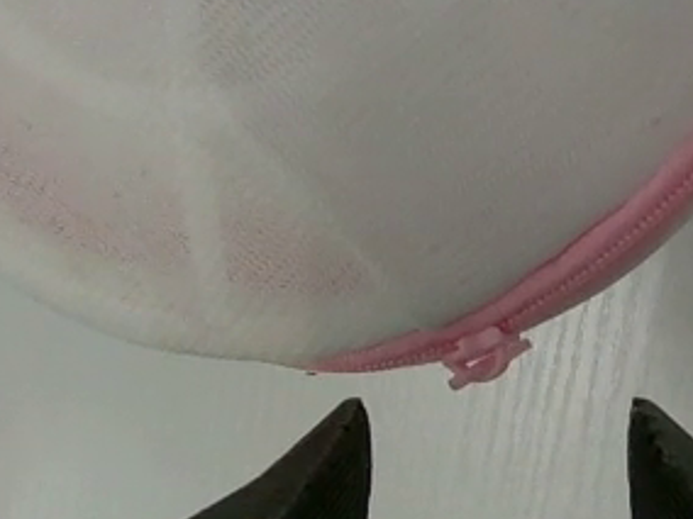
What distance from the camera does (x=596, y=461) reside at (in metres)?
0.205

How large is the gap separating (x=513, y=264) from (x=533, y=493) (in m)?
0.115

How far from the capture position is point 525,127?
0.111 metres

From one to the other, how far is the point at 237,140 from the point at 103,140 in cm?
2.1

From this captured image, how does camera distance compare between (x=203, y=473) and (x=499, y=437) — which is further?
(x=203, y=473)

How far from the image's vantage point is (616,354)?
20.0 centimetres

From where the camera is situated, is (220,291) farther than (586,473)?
No

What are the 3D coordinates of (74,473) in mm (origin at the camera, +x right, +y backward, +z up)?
(-80, -299, -64)

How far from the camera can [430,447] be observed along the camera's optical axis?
0.229 meters

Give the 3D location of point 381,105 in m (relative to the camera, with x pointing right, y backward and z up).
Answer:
(0.005, -0.117, 0.018)

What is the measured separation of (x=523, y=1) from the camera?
108 millimetres

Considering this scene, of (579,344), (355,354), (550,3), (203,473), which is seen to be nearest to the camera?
(550,3)

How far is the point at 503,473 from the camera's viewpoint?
0.218 metres

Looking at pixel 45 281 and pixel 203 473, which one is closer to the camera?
pixel 45 281

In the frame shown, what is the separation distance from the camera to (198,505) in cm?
27.3

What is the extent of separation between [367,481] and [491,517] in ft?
0.282

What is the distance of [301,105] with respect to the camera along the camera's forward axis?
4.75 inches

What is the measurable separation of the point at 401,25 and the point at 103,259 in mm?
54

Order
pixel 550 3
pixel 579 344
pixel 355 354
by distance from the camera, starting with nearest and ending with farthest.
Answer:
pixel 550 3
pixel 355 354
pixel 579 344

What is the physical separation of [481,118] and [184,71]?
3.9cm

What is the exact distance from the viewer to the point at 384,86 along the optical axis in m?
0.116

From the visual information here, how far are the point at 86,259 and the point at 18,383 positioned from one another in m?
0.185

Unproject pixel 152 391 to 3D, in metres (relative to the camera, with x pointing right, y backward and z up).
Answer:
(-0.053, -0.277, -0.037)
